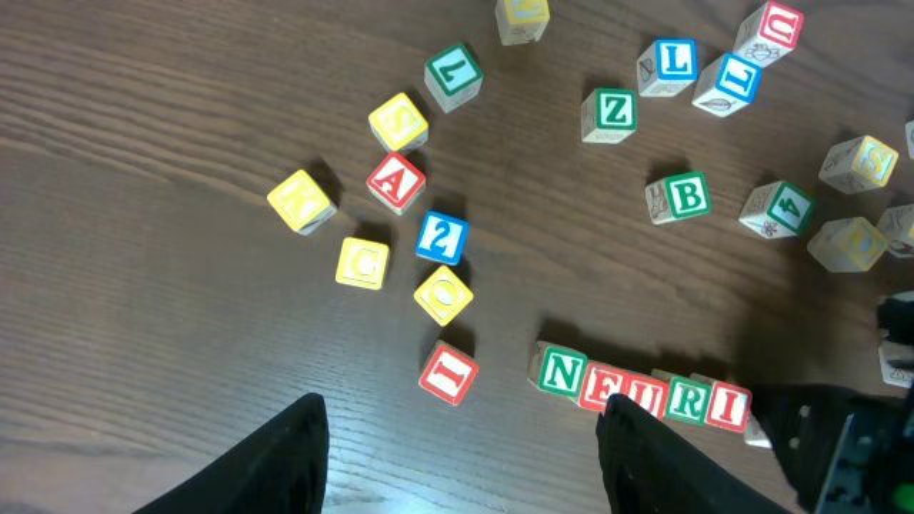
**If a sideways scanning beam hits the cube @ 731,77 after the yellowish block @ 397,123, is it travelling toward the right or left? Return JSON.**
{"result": "right"}

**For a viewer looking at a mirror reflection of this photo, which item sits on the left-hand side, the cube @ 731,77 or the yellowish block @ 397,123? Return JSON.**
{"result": "the cube"}

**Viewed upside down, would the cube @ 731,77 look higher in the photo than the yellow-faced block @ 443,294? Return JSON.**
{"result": "no"}

